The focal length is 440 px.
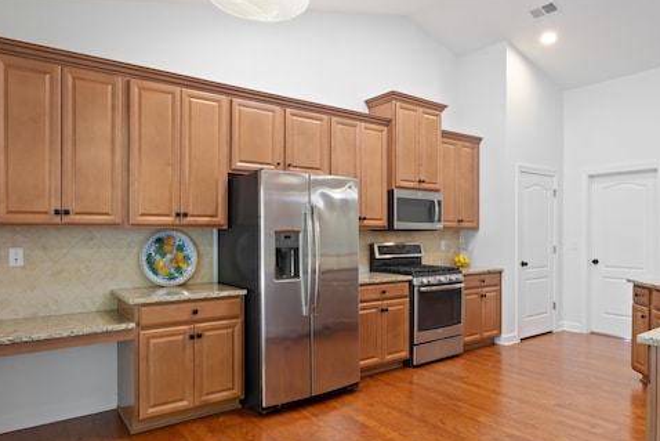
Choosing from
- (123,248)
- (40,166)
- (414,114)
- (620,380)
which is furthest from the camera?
(414,114)

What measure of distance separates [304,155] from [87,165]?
1.72 metres

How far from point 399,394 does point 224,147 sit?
2.40 meters

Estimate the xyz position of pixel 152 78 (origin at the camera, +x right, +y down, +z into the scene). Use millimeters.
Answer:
(-1235, -984, 3109)

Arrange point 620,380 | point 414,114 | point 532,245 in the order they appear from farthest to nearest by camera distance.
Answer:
point 532,245, point 414,114, point 620,380

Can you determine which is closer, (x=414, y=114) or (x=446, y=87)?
(x=414, y=114)

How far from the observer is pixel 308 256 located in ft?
10.7

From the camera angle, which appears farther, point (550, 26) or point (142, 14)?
point (550, 26)

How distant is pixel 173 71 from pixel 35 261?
1.75 meters

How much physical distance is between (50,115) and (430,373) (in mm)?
3612

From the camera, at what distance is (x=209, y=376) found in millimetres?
2993

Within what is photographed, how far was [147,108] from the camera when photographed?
10.1 ft

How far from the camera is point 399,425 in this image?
2.93 metres

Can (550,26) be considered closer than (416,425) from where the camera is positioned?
No

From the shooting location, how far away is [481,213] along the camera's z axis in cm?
552

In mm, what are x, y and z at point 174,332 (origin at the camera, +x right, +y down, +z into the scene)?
(-1024, 738, 2856)

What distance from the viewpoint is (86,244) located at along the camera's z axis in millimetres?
3101

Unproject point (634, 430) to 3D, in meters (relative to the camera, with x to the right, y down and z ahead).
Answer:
(1.98, 1.37, 2.84)

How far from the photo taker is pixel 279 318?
3.14 metres

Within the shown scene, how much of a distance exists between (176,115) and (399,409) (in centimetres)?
268

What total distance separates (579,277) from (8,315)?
6.17 m

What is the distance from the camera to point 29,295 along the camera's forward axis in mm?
2877

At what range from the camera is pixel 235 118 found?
3472 millimetres
